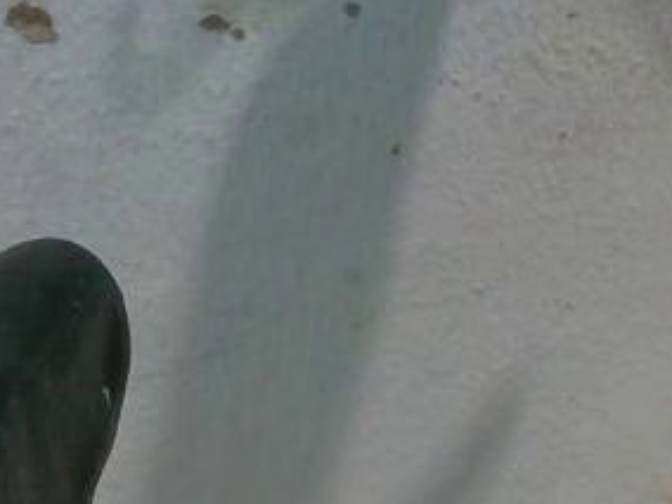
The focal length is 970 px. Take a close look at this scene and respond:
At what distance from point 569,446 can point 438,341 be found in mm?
66

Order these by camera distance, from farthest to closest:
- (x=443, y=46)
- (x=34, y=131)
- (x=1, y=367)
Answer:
1. (x=443, y=46)
2. (x=34, y=131)
3. (x=1, y=367)

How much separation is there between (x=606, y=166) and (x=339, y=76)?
0.08 m

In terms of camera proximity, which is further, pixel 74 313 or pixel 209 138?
pixel 209 138

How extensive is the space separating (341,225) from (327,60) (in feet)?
0.13

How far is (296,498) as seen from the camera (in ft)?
0.82

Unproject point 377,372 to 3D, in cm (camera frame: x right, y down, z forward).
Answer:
(1.1, 3.0, 24.3)

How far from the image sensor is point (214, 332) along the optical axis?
219mm

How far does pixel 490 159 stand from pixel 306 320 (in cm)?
5.7

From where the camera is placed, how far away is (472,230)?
0.769 feet

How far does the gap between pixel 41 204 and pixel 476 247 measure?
4.08 inches

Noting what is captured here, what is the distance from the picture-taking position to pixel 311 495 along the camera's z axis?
0.25 metres

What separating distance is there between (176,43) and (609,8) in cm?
10.0

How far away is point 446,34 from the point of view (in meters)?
0.21

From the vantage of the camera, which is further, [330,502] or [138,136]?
[330,502]

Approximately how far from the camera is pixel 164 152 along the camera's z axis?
195 mm

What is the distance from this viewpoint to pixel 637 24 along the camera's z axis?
22.6 centimetres

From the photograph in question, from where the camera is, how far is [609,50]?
226 mm

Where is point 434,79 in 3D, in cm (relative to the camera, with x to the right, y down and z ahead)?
(2.2, -3.8, 21.2)

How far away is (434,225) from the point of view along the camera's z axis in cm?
22.9

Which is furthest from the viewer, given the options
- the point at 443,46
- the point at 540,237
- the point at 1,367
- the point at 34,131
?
the point at 540,237

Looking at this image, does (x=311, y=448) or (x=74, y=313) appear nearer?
(x=74, y=313)

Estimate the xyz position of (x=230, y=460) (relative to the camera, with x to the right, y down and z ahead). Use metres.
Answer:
(-0.026, 0.051, 0.237)
